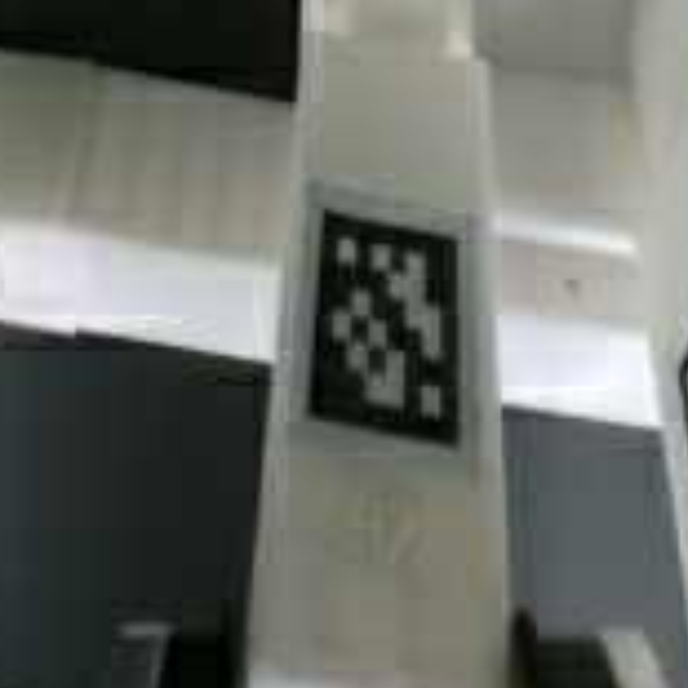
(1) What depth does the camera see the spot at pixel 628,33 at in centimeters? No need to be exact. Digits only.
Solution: 15
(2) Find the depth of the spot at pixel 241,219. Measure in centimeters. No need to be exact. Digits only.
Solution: 15
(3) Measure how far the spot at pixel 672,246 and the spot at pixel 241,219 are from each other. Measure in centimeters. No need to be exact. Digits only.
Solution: 9
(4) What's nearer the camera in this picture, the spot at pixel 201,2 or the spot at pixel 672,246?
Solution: spot at pixel 672,246
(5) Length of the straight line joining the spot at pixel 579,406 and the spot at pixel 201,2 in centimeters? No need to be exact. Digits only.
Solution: 10
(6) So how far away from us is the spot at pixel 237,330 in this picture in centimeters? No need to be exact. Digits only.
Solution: 16
